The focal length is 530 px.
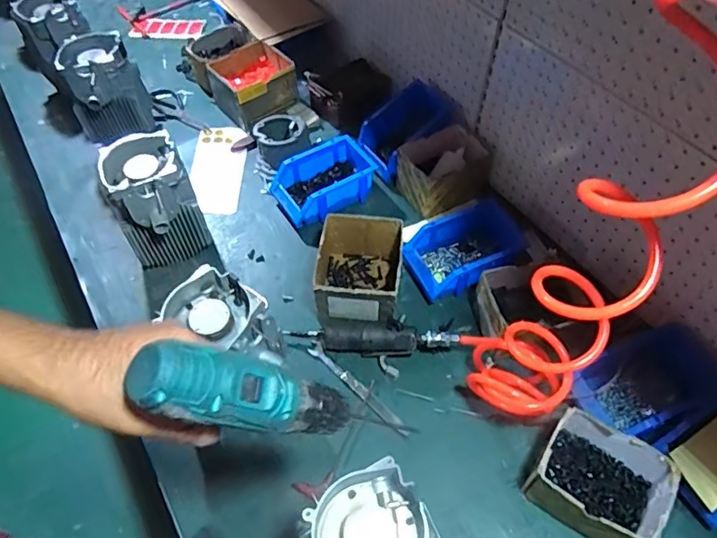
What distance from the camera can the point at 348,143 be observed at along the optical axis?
41.22 inches

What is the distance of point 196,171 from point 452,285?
624 millimetres

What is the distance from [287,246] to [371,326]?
241mm

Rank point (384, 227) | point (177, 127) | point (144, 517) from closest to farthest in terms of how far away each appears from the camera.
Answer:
point (384, 227) → point (177, 127) → point (144, 517)

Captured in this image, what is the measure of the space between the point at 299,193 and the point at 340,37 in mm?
463

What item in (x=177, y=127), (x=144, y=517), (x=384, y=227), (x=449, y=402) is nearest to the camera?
(x=449, y=402)

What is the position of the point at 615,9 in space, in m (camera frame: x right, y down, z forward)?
(0.324, -0.327, 0.664)

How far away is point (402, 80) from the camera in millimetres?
1116

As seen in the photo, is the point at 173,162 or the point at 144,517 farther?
the point at 144,517

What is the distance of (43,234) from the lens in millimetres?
2054

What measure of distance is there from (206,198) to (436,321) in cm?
59.3

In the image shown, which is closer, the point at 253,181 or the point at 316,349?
the point at 316,349

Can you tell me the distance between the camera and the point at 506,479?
28.52 inches

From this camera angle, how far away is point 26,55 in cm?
131.5

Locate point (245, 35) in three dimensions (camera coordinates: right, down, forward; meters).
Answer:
(-0.265, -0.547, 1.234)

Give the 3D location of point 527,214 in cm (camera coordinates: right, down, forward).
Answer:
(31.4, -10.2, 98.2)

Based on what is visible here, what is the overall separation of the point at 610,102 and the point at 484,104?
27.0 cm

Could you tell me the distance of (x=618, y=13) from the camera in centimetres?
66.3

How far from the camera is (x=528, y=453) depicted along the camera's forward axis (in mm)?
743

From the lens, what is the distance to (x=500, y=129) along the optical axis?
0.944 meters

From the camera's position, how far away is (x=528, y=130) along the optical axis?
2.909 feet

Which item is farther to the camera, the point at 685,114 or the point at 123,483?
the point at 123,483

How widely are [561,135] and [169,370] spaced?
0.726 metres
